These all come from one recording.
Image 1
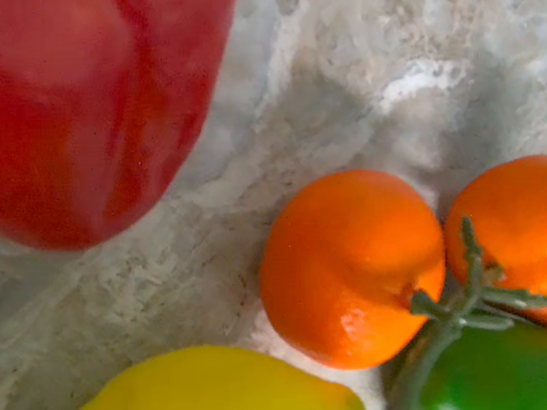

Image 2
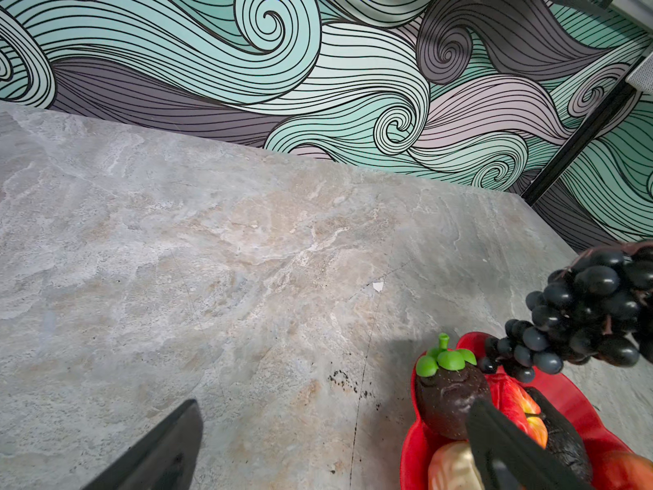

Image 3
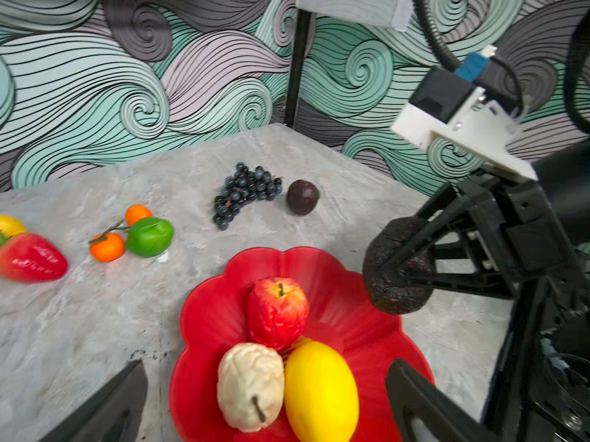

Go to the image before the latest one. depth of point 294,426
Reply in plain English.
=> The distance from the camera to point 294,426 is 23.9 cm.
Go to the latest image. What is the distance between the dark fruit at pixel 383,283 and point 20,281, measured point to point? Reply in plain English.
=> The distance separating the dark fruit at pixel 383,283 and point 20,281 is roughly 43.9 cm.
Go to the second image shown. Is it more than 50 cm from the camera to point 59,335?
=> No.
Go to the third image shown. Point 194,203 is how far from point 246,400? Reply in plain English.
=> Straight-line distance, point 246,400 to point 194,203: 36.1 cm.
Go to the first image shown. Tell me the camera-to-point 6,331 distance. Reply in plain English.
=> Looking through the camera, point 6,331 is about 9.0 cm away.
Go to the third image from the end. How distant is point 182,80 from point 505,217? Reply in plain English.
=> distance from point 505,217 to point 182,80 is roughly 10.5 cm
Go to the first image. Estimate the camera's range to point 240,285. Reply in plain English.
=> Point 240,285 sits 12.4 cm from the camera.
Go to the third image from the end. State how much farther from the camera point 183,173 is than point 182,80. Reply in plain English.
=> The camera's distance to point 183,173 is greater than its distance to point 182,80 by 4.5 cm.
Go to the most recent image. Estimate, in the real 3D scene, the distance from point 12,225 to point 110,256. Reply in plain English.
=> Point 12,225 and point 110,256 sit about 13.0 cm from each other.
